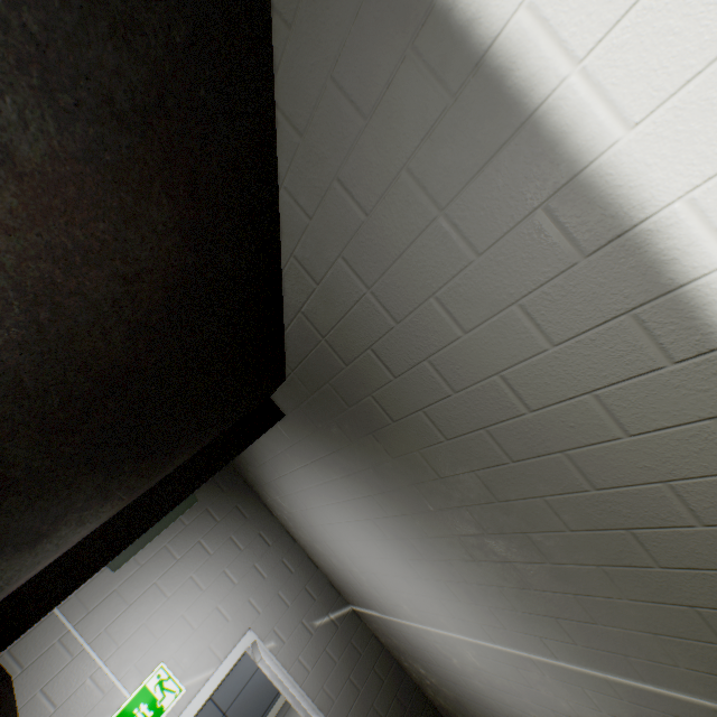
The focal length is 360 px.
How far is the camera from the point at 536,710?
225 cm

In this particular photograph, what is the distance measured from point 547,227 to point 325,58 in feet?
2.51

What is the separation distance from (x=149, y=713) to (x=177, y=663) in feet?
0.93

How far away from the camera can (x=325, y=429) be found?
2.05 m

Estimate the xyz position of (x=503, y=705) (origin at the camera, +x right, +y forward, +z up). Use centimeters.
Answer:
(101, 251, -242)

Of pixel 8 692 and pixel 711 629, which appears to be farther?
pixel 8 692

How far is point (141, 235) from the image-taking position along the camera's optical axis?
1.02 metres

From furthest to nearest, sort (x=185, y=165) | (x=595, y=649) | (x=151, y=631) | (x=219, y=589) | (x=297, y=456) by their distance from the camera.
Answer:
(x=219, y=589) → (x=151, y=631) → (x=297, y=456) → (x=595, y=649) → (x=185, y=165)

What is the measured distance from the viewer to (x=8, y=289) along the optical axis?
83 cm

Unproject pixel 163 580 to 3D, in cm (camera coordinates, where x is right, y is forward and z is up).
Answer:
(-157, 287, -178)

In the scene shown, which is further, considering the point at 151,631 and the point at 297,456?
the point at 151,631

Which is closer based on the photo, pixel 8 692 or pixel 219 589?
pixel 8 692

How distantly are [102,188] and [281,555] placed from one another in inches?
133

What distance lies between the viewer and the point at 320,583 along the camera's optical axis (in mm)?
3447

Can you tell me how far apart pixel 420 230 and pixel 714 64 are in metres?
0.64

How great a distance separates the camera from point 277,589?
3242mm

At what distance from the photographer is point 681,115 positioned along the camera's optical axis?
662mm

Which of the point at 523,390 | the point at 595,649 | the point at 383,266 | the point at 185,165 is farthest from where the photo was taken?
the point at 595,649

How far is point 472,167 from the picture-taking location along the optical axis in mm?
914

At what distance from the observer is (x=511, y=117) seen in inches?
32.0

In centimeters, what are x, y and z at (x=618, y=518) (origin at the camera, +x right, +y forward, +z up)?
(86, 118, -52)

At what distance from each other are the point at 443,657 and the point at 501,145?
3370mm

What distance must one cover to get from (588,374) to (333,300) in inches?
36.4
